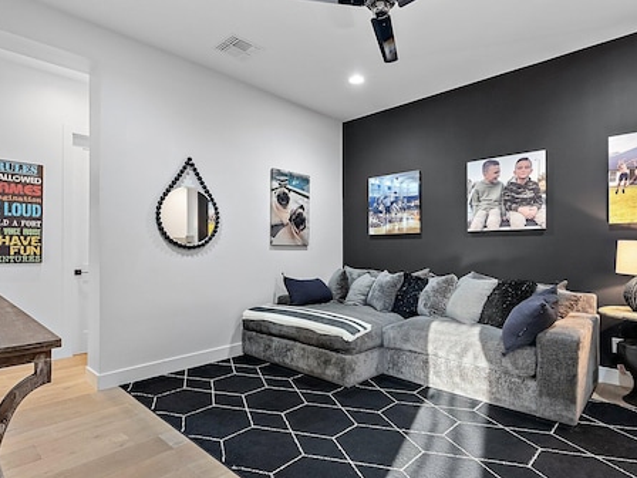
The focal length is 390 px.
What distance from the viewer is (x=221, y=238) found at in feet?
13.1

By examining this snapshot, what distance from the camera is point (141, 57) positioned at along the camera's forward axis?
11.3 ft

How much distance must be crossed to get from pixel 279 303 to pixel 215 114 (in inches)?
81.6

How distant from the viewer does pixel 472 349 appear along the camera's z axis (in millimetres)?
2931

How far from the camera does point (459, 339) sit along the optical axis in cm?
304

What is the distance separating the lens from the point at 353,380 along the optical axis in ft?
10.5

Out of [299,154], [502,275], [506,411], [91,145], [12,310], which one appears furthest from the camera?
[299,154]

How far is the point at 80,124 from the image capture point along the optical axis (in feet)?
13.7

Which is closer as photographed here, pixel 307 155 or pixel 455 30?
pixel 455 30

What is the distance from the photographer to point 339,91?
4.39 metres

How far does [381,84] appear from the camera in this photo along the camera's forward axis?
13.7 ft

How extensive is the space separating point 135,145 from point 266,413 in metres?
2.42

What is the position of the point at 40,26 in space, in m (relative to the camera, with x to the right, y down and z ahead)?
(-2.01, -1.54, 2.95)

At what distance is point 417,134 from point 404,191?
26.6 inches

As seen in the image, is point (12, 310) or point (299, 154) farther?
point (299, 154)

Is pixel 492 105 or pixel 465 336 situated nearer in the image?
pixel 465 336

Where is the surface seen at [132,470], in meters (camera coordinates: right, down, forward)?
(-0.94, 1.18, 2.02)

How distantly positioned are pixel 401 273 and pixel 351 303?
2.11 ft

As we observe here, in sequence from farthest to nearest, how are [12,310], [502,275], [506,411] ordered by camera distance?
[502,275], [506,411], [12,310]

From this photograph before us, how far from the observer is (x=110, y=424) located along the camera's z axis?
8.32 feet

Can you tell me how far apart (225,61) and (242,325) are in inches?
102

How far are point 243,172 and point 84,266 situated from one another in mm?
1946

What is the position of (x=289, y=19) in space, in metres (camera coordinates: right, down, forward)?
(-0.22, -1.68, 3.05)
